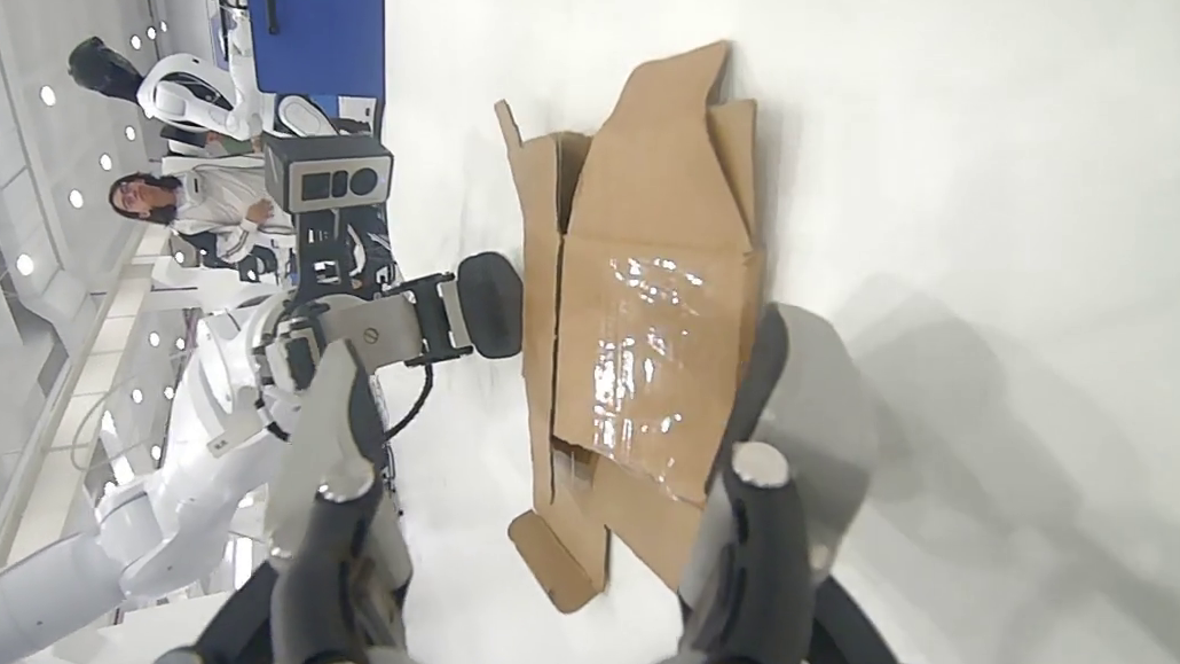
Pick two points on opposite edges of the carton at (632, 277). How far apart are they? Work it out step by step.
Physical size ≈ 16.4 cm
Edge pixels: (627, 82), (641, 558)
Size in the image = √((641 - 627)² + (558 - 82)²) = 476 px
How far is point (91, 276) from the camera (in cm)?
541.0
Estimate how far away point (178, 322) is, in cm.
558.8
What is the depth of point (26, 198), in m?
4.732
